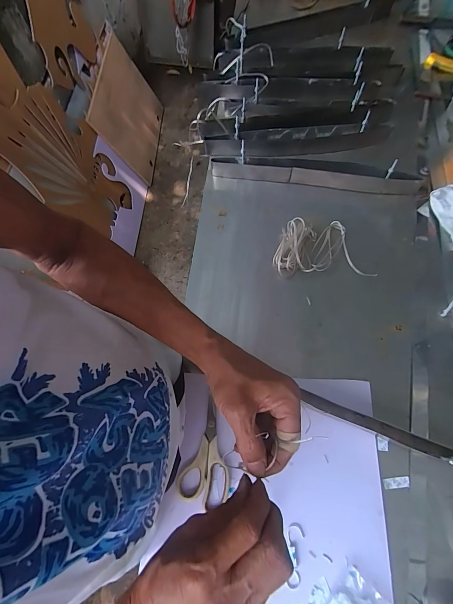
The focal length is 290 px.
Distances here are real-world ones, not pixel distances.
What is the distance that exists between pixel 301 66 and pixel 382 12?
29.4 centimetres

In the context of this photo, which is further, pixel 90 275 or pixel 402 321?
pixel 402 321

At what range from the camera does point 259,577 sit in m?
0.21

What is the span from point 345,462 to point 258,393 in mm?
278

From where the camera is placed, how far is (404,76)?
712 millimetres

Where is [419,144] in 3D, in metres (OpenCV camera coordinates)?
(0.429, -0.351, 0.651)

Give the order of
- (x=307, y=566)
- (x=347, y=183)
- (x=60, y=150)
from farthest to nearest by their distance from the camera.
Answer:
(x=60, y=150)
(x=347, y=183)
(x=307, y=566)

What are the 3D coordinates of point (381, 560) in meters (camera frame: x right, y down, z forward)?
(0.208, 0.348, 0.393)

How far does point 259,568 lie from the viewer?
0.21m

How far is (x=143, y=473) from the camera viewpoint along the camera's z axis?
0.28 m

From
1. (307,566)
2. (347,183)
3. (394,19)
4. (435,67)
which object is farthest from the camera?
(394,19)

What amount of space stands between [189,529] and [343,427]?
11.65 inches

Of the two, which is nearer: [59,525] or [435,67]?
[59,525]

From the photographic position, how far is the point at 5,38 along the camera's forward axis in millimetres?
939

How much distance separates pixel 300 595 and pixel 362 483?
0.541ft

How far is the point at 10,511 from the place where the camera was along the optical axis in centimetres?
18.1

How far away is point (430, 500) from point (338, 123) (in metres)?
0.70

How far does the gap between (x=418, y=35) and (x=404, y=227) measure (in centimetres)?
59.8

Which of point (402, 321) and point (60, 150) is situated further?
point (60, 150)

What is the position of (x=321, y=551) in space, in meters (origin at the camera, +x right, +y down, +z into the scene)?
(0.131, 0.344, 0.403)

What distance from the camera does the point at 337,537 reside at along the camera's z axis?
0.41 metres

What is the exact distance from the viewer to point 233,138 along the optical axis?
63.0 cm

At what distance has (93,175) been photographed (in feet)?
4.26
